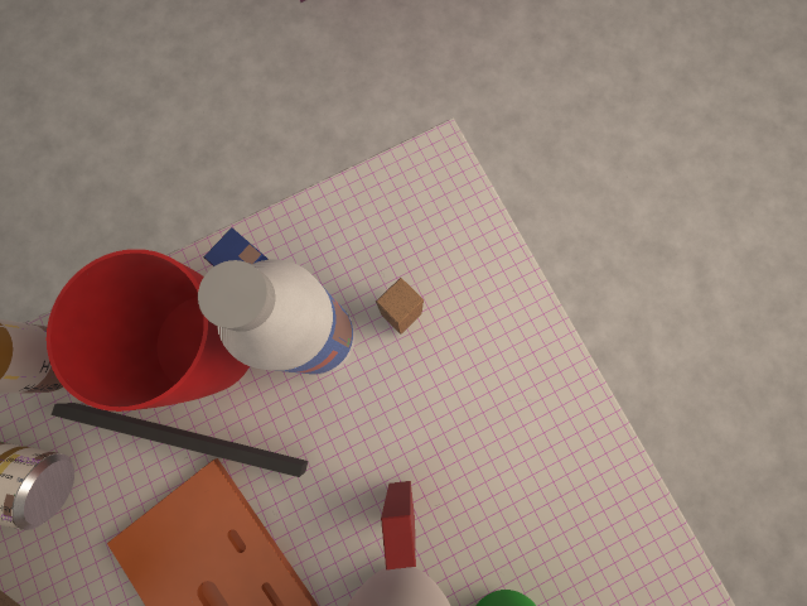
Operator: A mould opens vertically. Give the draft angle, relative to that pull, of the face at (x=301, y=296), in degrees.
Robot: 26 degrees
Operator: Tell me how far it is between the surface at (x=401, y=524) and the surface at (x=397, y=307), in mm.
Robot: 135 millimetres
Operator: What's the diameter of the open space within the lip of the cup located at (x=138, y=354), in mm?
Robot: 93 millimetres
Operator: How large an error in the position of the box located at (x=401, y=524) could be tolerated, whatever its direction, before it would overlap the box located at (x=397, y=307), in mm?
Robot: 115 millimetres
